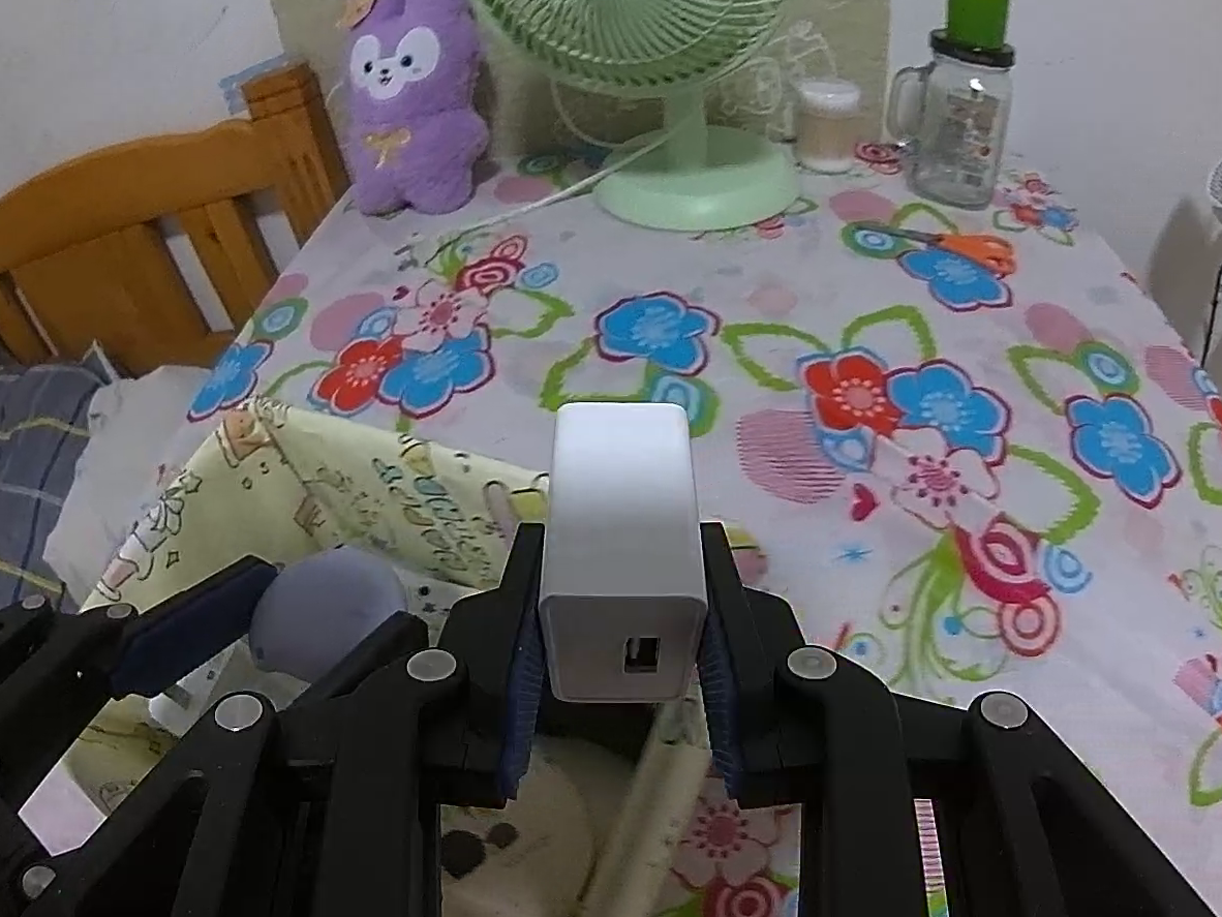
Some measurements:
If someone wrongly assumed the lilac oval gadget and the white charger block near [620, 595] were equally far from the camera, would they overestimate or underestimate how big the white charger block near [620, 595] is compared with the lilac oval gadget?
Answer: overestimate
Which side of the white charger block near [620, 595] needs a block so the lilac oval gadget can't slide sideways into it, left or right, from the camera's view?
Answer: left
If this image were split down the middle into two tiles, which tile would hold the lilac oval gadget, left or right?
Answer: left
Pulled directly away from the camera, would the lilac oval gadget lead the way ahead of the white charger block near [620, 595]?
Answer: yes
